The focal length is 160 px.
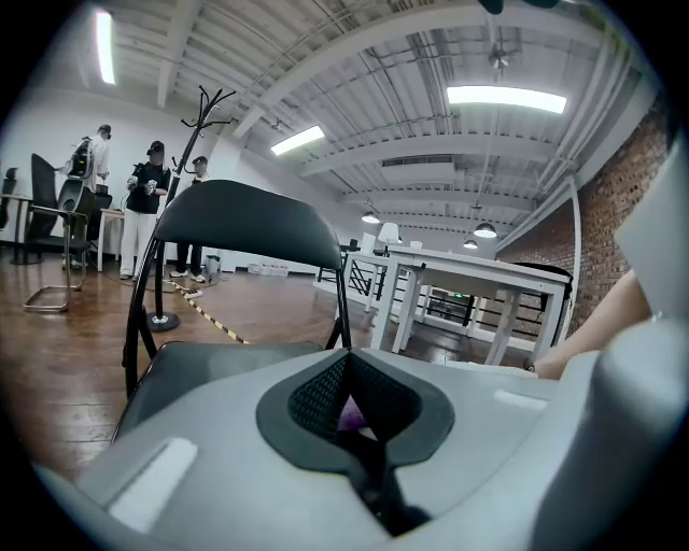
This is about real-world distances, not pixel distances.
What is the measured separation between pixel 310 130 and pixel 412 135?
1.684 m

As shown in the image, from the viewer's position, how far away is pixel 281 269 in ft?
12.722

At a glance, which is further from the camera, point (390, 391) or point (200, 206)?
point (200, 206)

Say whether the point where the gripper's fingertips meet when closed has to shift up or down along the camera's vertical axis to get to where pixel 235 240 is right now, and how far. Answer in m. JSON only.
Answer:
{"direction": "up", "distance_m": 0.120}

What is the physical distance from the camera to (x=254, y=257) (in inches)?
135.45

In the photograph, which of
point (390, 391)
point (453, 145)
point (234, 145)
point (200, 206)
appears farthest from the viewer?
point (234, 145)

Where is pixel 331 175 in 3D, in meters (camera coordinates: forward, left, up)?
(4.014, 0.376, 2.591)

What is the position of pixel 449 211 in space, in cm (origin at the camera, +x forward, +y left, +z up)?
(428.2, -317.1, 183.3)

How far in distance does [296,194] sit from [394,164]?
238.6 centimetres

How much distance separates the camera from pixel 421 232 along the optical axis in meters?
4.902

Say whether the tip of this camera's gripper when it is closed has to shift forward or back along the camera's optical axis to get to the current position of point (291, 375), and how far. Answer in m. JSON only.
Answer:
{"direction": "back", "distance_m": 0.037}

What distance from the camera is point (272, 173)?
10.320 feet

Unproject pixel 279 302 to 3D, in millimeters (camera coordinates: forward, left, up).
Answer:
(1879, 798, -381)

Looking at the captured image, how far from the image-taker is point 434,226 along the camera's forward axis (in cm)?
471.7

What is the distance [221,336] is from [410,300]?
1.362 metres

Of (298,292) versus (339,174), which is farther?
(339,174)

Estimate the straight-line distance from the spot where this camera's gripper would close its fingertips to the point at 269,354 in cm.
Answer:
31.0

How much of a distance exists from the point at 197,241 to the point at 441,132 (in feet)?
10.790

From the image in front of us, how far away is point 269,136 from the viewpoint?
259.9 cm

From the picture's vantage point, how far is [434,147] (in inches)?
78.59

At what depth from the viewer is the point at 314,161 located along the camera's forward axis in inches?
134.46

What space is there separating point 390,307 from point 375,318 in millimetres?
1347

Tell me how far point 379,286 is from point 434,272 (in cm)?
195.9

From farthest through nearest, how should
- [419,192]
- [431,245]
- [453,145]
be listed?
[431,245]
[419,192]
[453,145]

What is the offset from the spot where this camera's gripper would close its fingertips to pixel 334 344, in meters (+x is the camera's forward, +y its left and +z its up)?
(0.304, 0.037, -0.144)

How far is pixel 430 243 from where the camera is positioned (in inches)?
187.90

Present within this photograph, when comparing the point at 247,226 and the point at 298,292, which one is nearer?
the point at 247,226
